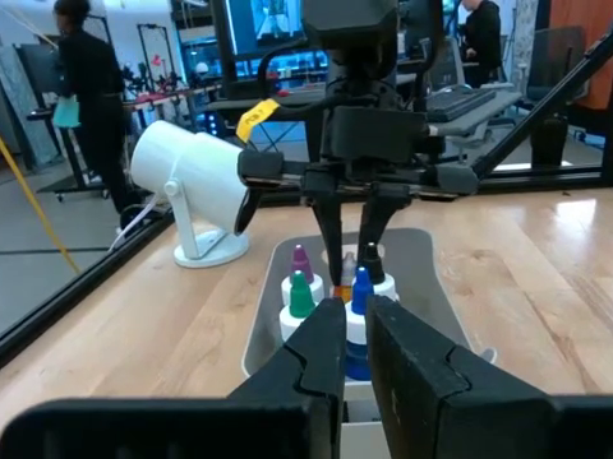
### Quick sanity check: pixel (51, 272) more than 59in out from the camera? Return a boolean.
true

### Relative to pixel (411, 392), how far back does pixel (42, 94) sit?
138.9in

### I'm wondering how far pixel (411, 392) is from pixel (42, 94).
172.5in

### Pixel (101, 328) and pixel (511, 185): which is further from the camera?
pixel (511, 185)

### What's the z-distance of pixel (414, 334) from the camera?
3.1in

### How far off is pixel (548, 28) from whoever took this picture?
140.5in

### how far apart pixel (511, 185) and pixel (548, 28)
148.7in

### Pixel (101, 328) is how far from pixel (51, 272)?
97.8in

